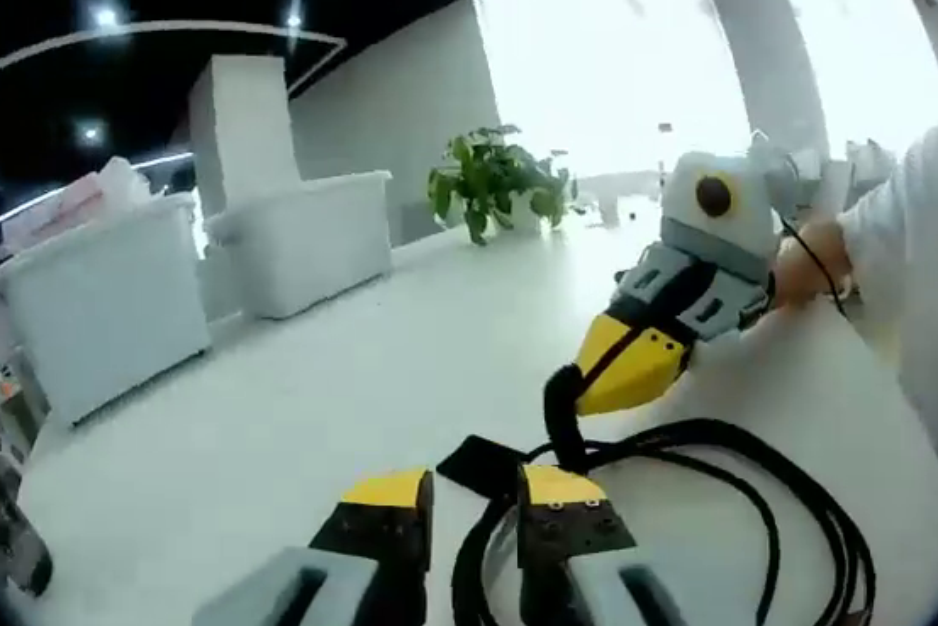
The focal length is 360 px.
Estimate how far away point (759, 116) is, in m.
1.522
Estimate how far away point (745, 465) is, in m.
0.127
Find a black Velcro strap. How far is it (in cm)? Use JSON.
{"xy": [491, 463], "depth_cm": 18.2}
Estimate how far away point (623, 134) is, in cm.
202.9
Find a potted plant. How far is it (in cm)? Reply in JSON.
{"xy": [497, 178], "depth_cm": 86.6}
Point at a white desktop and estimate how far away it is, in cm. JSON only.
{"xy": [260, 424], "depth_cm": 26.0}
